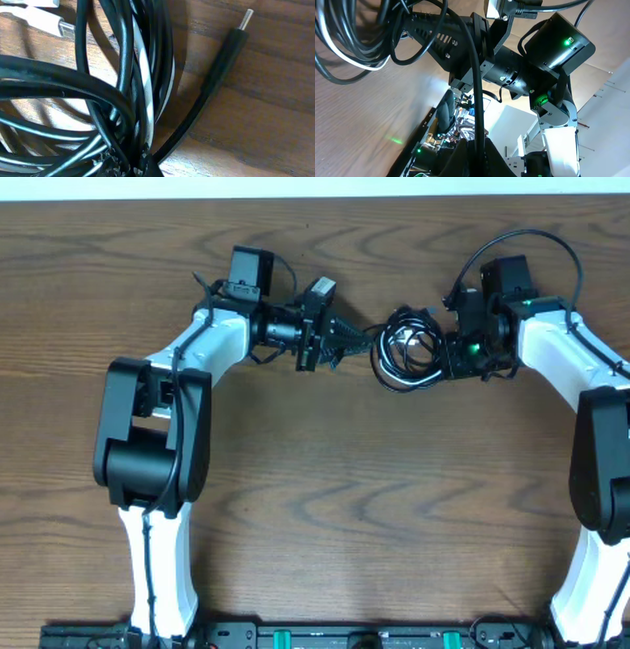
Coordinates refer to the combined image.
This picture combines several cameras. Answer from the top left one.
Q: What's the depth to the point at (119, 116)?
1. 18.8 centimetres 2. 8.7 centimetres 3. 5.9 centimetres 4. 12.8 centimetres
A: 2. 8.7 centimetres
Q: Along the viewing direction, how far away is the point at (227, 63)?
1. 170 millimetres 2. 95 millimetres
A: 2. 95 millimetres
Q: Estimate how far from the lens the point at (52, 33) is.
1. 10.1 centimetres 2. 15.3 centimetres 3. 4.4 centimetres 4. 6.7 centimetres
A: 1. 10.1 centimetres
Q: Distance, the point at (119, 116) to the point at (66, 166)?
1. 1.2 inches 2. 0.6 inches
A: 1. 1.2 inches
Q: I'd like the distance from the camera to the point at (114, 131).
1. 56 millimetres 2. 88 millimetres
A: 2. 88 millimetres
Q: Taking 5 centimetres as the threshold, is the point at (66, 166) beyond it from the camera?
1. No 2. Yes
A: 2. Yes
